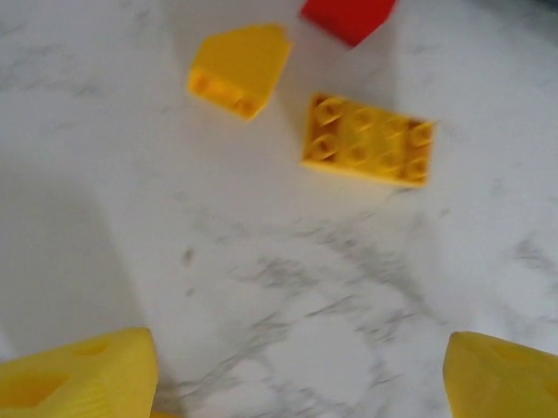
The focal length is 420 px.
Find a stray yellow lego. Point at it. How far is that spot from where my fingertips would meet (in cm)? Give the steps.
Where the fingertips would meet: at (300, 352), depth: about 9.5 cm
Stray yellow lego: at (356, 138), depth: about 19.1 cm
Forward = object depth - fingertip depth = 19.1 - 9.5 = 9.6 cm
Right of the fingertips: about 2.6 cm
Down from the fingertips: about -6.7 cm
Total distance = sqrt(forward^2 + right^2 + down^2) = sqrt(9.6^2 + 2.6^2 + (-6.7)^2) = 12.0 cm
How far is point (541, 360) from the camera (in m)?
0.076
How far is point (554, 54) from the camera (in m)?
0.248
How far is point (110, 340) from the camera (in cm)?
8.4
